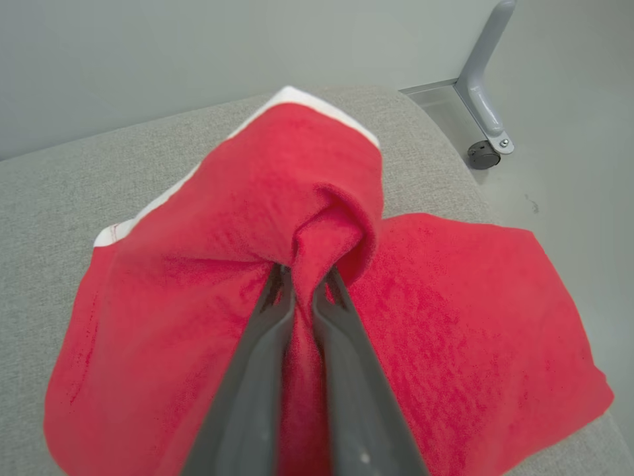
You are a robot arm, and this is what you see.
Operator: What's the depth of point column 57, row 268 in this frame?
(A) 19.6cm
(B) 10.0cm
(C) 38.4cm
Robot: (A) 19.6cm
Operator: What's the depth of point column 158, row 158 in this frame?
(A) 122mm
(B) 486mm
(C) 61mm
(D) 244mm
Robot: (D) 244mm
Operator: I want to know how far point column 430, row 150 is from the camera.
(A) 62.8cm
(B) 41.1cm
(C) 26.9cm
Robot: (C) 26.9cm
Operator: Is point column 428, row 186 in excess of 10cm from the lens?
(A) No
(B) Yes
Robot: (B) Yes
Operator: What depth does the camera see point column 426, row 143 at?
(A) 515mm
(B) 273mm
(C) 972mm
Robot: (B) 273mm
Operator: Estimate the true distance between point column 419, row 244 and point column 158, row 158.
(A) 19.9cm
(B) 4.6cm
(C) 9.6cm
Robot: (A) 19.9cm
